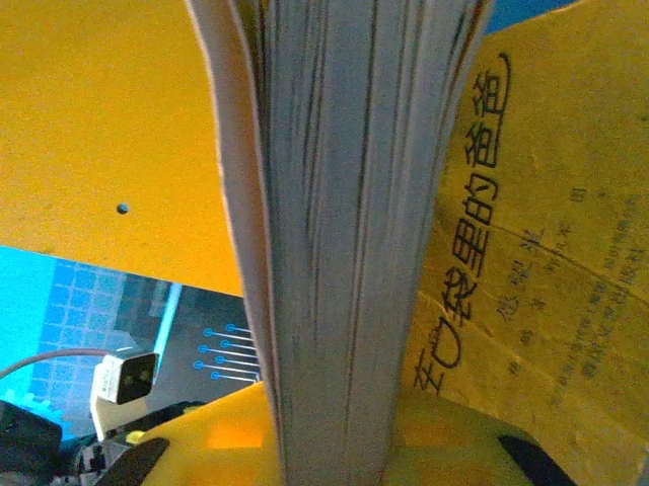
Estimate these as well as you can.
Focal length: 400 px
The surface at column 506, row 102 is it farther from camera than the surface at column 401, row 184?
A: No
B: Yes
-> B
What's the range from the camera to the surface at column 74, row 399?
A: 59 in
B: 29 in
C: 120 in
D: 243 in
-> B
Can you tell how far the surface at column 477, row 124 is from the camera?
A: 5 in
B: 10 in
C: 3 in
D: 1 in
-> A
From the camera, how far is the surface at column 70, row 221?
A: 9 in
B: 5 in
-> A
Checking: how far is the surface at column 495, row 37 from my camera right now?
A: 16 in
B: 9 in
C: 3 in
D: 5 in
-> D
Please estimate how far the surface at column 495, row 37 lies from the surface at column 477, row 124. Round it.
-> 1 in
